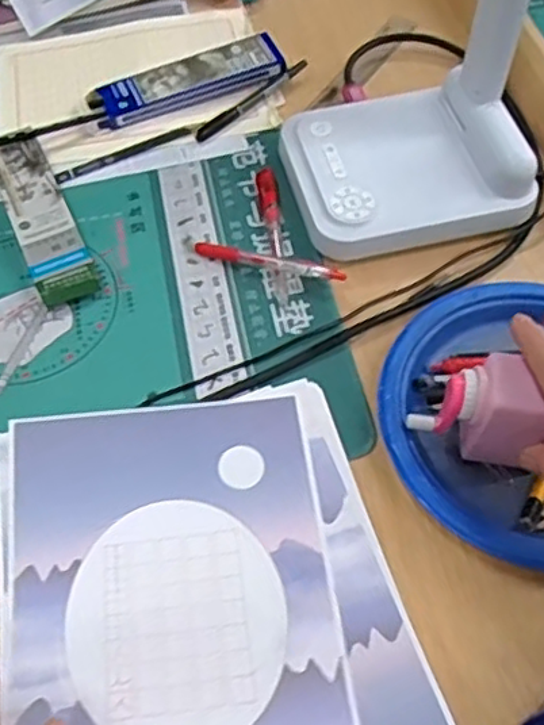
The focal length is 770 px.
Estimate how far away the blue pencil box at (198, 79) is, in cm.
72.8
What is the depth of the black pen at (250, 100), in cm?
72.1
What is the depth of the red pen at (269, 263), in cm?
61.2
